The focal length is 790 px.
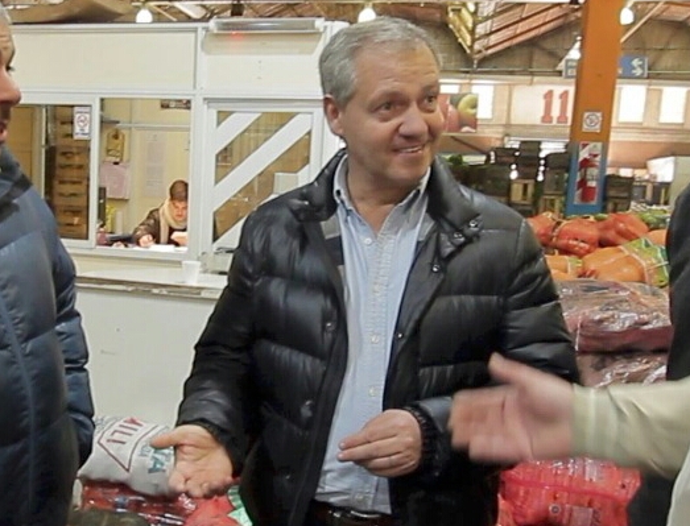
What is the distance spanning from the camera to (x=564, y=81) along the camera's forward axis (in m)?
18.6

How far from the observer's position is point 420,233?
1695 mm

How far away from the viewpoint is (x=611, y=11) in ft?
21.9

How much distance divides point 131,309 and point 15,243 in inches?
94.5

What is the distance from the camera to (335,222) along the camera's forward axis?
1739mm

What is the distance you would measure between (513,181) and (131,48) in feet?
10.6

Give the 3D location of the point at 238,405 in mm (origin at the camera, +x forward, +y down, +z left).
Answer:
(1723, 317, 238)

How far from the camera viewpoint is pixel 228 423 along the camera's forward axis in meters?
1.66

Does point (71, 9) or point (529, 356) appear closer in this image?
point (529, 356)

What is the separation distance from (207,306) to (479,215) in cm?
230

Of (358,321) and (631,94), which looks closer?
(358,321)

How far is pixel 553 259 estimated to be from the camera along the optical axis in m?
4.07

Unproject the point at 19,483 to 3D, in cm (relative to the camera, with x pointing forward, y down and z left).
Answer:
(143, 41, 61)

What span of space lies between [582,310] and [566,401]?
2.00m

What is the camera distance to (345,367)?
1.63m

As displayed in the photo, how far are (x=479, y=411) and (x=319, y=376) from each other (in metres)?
0.53

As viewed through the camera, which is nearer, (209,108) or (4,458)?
(4,458)

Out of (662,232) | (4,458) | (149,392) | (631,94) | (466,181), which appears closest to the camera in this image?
(4,458)

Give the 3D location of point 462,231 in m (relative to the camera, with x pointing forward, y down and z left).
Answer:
(1.68, -0.06, -0.25)

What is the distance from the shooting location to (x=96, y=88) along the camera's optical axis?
215 inches

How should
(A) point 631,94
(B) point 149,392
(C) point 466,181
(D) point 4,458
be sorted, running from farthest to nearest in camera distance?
(A) point 631,94 → (C) point 466,181 → (B) point 149,392 → (D) point 4,458

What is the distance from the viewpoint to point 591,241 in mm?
4453

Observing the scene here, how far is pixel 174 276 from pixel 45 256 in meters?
2.71
